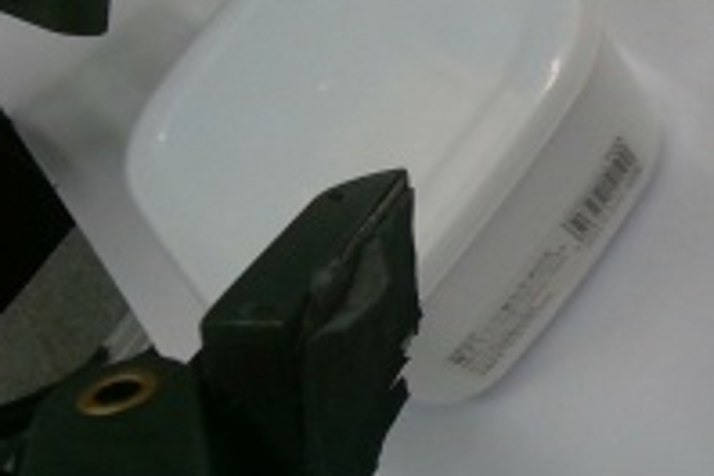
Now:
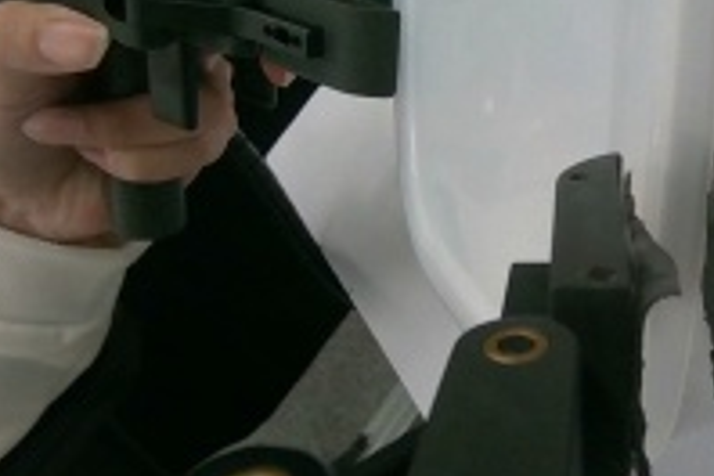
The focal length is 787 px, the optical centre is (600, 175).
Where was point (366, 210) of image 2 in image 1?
[77, 104]
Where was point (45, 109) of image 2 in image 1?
out of view
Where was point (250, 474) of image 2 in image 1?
on the gripper
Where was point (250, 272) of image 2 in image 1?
out of view
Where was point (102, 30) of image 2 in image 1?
out of view
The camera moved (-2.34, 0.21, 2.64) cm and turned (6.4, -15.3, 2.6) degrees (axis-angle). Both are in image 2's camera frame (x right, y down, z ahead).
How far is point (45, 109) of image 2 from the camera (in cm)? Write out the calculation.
In image 1: out of view, so can't triangulate
Depth ≈ 24.0 cm
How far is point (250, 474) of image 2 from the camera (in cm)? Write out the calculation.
In image 1: it moves with the camera, so can't triangulate
Depth ≈ 5.5 cm
